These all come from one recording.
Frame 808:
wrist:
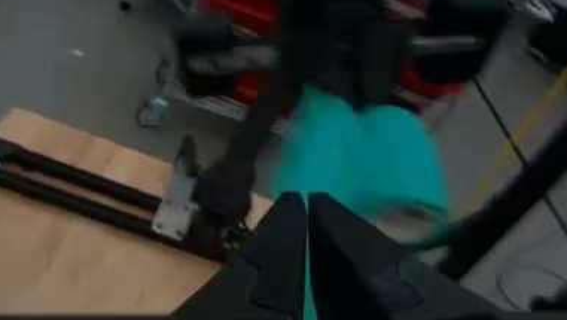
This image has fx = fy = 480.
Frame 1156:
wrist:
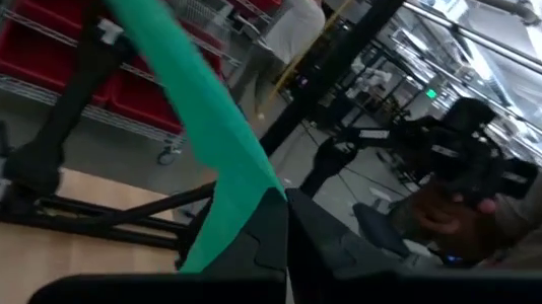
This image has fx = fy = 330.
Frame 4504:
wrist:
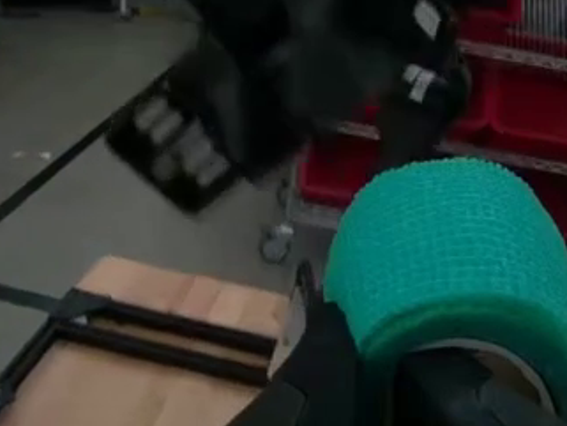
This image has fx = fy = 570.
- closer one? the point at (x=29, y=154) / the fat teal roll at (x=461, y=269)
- the fat teal roll at (x=461, y=269)
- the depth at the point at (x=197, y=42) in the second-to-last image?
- 6.8 feet
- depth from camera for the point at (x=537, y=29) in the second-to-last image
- 12.1 feet
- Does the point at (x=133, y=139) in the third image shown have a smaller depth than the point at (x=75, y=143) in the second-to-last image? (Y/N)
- Y
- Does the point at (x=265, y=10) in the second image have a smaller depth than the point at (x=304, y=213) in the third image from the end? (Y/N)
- N
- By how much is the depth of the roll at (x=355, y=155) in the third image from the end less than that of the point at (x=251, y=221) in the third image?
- 7.1 feet
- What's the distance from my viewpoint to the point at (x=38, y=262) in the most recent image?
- 6.7 feet
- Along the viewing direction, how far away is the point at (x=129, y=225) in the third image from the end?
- 2.4 feet
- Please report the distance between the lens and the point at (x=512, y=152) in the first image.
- 11.6 feet
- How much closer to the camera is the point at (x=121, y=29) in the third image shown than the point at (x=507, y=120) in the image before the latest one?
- 2.4 feet
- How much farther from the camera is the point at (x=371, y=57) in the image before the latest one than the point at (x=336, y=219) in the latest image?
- 10.1 feet
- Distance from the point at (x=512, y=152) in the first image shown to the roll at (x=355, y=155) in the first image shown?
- 12.1 feet
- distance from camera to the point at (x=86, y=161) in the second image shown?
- 6.3 feet
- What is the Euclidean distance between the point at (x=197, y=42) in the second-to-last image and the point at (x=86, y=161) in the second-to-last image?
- 3.3 feet
